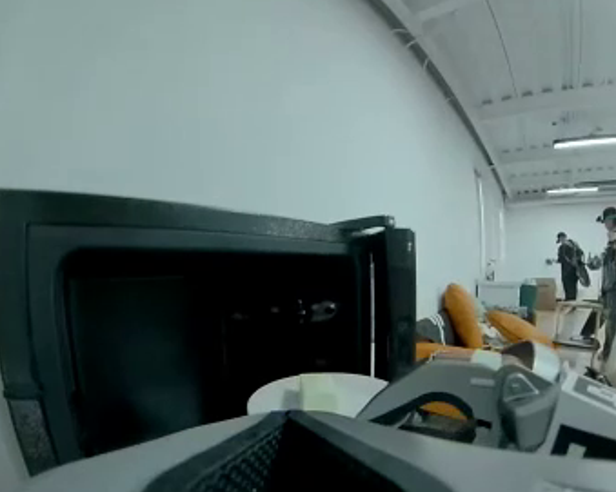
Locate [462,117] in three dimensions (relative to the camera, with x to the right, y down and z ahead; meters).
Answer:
(1.783, -1.507, 2.918)

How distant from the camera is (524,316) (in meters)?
2.081

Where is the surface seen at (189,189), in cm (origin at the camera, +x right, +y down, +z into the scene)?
(-27.8, -14.0, 61.9)

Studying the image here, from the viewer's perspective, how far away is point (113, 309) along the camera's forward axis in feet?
1.201

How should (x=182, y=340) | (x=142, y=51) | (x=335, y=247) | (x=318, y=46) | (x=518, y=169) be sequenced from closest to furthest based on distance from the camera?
(x=335, y=247), (x=182, y=340), (x=142, y=51), (x=318, y=46), (x=518, y=169)

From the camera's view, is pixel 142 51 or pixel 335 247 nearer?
pixel 335 247

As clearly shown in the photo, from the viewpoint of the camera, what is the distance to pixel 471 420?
14.7cm

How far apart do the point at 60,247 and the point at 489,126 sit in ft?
14.070

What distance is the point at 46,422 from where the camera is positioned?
0.091 meters

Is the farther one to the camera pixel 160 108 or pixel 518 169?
pixel 518 169

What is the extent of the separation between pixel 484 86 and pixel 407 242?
322.4 centimetres

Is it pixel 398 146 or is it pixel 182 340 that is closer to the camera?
pixel 182 340

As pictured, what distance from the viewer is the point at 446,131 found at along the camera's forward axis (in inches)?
93.02

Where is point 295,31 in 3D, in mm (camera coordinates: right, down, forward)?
(-30, -861, 977)

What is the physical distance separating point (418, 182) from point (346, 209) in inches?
34.55

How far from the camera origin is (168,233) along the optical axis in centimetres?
16.8

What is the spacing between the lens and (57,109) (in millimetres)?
387

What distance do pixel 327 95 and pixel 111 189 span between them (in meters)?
0.917

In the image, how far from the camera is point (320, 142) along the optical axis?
1013 millimetres

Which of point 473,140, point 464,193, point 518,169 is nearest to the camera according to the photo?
point 464,193

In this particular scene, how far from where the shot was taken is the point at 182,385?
0.434 metres

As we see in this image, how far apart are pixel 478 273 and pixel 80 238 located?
372.0cm

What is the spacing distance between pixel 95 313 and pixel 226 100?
2.126ft
